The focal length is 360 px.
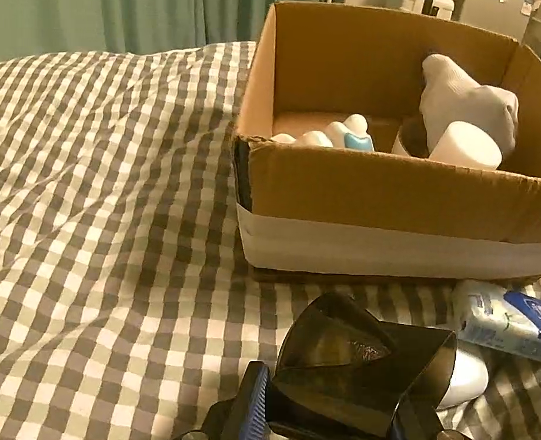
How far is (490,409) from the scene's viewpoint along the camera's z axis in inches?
6.24

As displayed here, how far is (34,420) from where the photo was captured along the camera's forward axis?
108 mm

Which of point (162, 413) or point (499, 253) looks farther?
point (499, 253)

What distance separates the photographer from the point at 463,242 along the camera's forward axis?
6.53 inches

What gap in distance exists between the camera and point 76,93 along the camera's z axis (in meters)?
0.324

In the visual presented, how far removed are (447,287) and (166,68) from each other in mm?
357

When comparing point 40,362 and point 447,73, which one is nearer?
point 40,362

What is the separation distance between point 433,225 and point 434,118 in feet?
0.395

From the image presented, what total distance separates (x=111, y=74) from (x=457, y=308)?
40.4 centimetres

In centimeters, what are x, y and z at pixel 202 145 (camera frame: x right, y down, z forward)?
(-5.5, -6.1, 28.7)

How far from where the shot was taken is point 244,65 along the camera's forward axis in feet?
1.170

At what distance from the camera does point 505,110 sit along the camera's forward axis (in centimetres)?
19.3

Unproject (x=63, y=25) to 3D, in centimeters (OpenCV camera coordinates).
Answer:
(-63.0, -60.4, 83.8)

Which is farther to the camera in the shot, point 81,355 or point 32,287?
point 32,287

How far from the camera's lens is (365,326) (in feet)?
0.379

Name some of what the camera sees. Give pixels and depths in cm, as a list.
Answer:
- dark translucent folded case (357, 378): 9.9 cm
- white cylinder (465, 146): 15.0 cm
- open cardboard box (422, 206): 14.9 cm

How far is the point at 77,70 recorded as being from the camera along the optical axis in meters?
0.342

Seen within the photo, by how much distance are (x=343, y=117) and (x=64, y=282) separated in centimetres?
25.7
